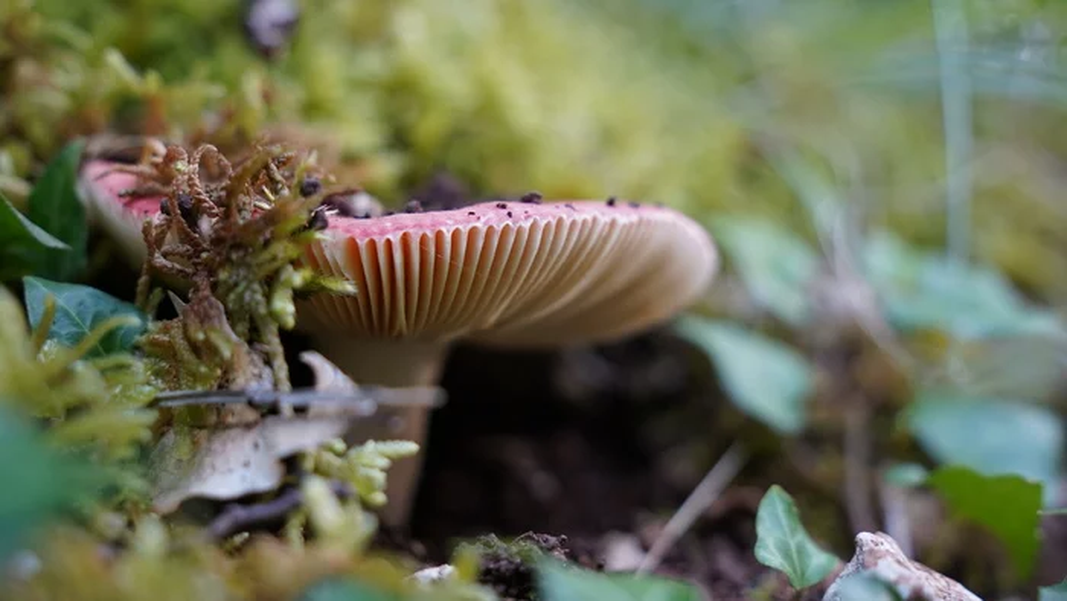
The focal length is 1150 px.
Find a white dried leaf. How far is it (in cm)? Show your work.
Pixel: (232, 458)
Endpoints: (154, 479), (346, 426)
Size in pixels = √((346 - 154)² + (479 - 426)²) = 199 px
Actual size ≈ 1.9 cm
Depth = focal length · actual size / size in pixels = 1150 · 1.9 / 199 = 11.0 cm
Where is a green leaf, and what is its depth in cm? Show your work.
Pixel: (948, 295)
Endpoints: (863, 263), (1061, 334)
Size in pixels = √((1061 - 863)² + (334 - 263)²) = 210 px
Actual size ≈ 3.4 cm
Depth = focal length · actual size / size in pixels = 1150 · 3.4 / 210 = 18.6 cm
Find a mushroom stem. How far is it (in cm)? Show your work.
Pixel: (410, 418)
Endpoints: (378, 340), (406, 522)
Size in pixels = √((406 - 378)² + (522 - 340)²) = 184 px
Actual size ≈ 2.2 cm
Depth = focal length · actual size / size in pixels = 1150 · 2.2 / 184 = 13.8 cm
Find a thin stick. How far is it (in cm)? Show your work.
Pixel: (695, 505)
Endpoints: (639, 572), (743, 447)
Size in pixels = √((743 - 639)² + (572 - 447)²) = 163 px
Actual size ≈ 2.3 cm
Depth = focal length · actual size / size in pixels = 1150 · 2.3 / 163 = 16.2 cm
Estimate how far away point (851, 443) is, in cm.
17.4
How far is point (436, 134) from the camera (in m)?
0.17
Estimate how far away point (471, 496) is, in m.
0.17
